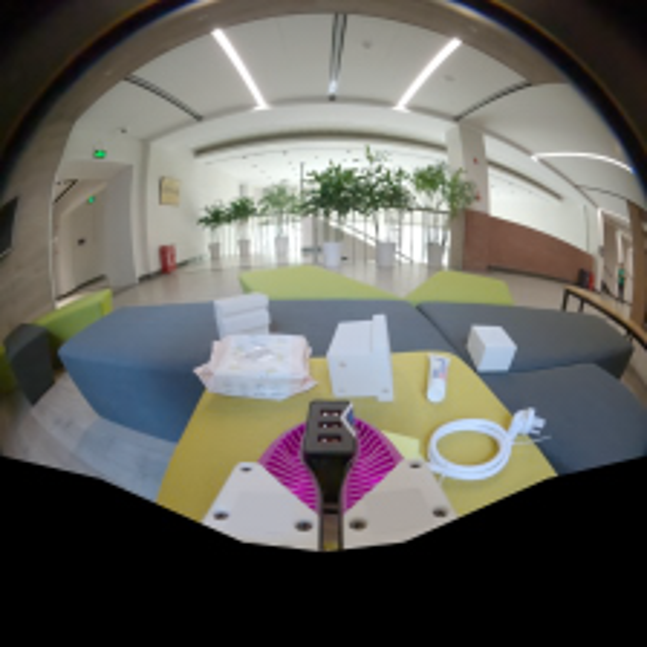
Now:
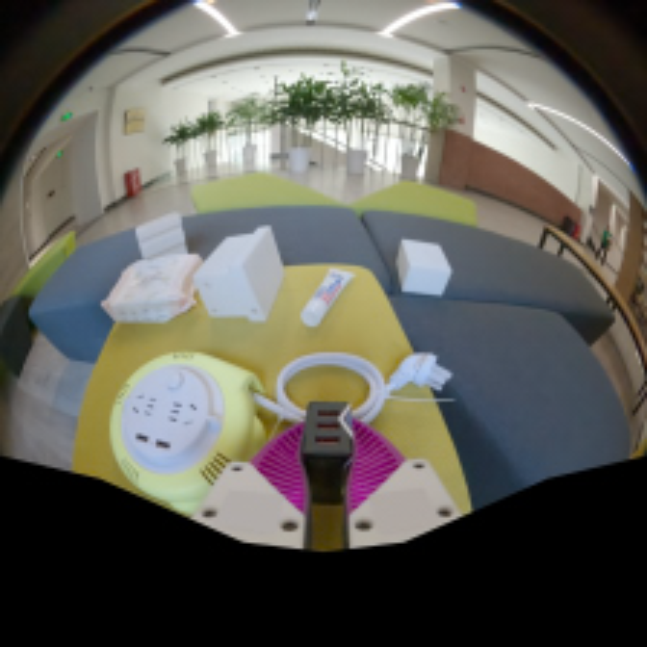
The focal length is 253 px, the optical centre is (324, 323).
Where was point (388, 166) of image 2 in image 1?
[414, 256]
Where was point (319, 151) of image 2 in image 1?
[350, 245]
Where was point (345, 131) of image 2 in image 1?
[372, 223]
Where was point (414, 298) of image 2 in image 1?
[490, 376]
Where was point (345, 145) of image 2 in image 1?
[373, 238]
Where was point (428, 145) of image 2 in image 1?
[451, 230]
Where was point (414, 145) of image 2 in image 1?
[438, 232]
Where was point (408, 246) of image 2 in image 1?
[479, 331]
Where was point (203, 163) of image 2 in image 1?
[237, 251]
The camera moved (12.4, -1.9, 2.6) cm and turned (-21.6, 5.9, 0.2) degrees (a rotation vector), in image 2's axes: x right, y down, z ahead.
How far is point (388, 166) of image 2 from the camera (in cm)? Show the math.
Same point in image 1: (414, 256)
Lens distortion: too large to triangulate
Estimated depth ~ 406.4 cm
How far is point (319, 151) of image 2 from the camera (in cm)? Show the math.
Same point in image 1: (350, 245)
Lens distortion: too large to triangulate
Estimated depth ~ 386.3 cm
